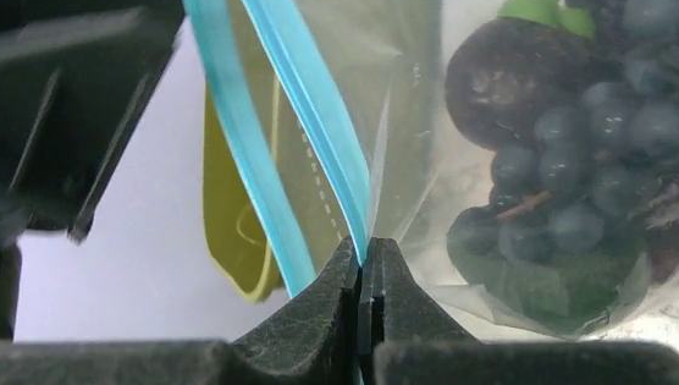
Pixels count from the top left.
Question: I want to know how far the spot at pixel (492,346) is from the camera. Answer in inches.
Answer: 1.3 inches.

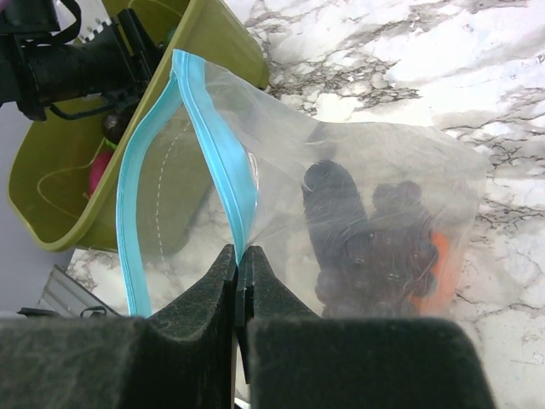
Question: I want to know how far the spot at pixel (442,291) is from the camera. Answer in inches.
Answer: 12.4 inches.

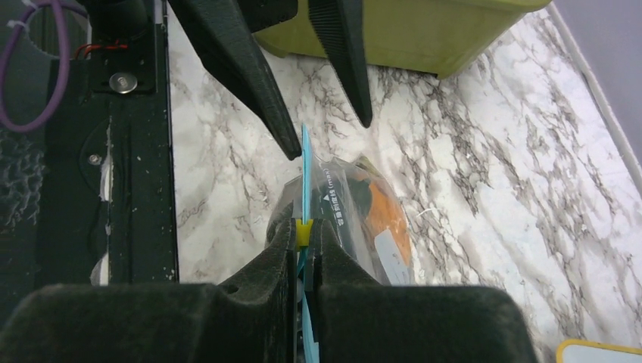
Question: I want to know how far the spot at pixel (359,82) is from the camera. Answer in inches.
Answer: 5.8 inches.

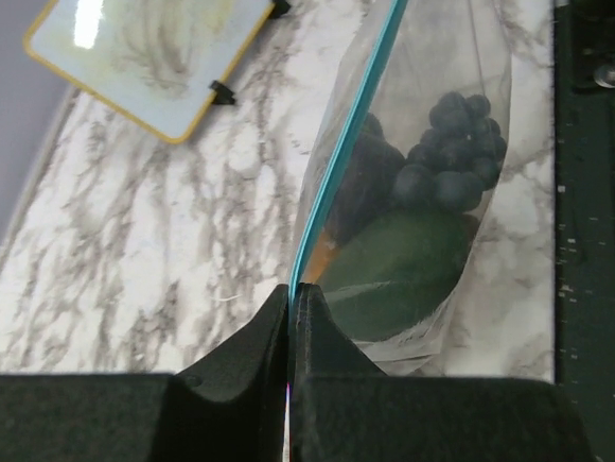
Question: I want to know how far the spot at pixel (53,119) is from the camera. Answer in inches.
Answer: 30.5 inches.

